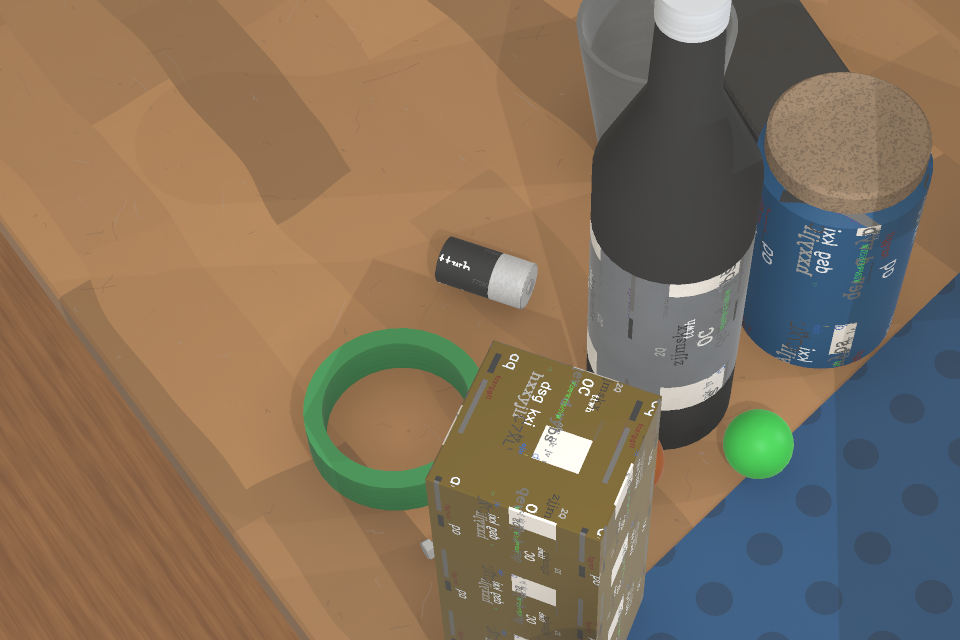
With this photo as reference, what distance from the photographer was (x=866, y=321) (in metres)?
0.933

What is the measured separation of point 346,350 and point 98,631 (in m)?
0.954

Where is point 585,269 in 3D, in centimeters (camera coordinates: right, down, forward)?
(5.8, -2.8, 101.0)

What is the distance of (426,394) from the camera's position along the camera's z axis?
3.179 ft

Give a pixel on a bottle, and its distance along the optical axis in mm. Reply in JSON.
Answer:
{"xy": [675, 227], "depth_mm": 788}

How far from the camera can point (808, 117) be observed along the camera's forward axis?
872 mm

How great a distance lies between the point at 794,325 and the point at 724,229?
15.7 centimetres

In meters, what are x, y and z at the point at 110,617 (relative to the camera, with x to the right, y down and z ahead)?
(-0.366, 0.295, 1.820)

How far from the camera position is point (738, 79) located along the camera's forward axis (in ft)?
3.513

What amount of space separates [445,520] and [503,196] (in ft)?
1.091

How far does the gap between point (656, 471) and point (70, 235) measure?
0.364 metres

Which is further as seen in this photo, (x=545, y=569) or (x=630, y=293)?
(x=630, y=293)

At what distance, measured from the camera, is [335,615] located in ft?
2.955

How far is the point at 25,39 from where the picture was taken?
111.8 centimetres

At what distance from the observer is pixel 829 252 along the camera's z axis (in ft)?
2.877

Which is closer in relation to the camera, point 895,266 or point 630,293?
point 630,293

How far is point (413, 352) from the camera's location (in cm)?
96.4

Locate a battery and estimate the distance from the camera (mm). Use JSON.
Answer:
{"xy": [486, 272], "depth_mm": 982}

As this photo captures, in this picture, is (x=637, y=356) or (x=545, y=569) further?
(x=637, y=356)
